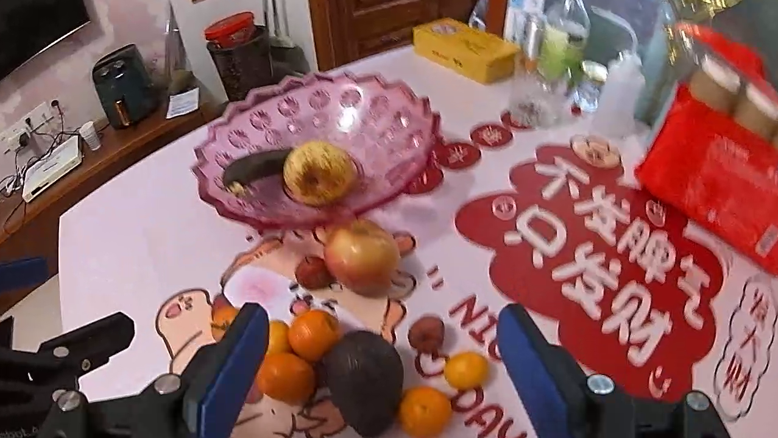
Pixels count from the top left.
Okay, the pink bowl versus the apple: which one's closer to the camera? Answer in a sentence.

The apple sits closer.

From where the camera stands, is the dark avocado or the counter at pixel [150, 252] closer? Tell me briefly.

Closer: the dark avocado

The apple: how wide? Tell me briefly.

About 67 mm across.

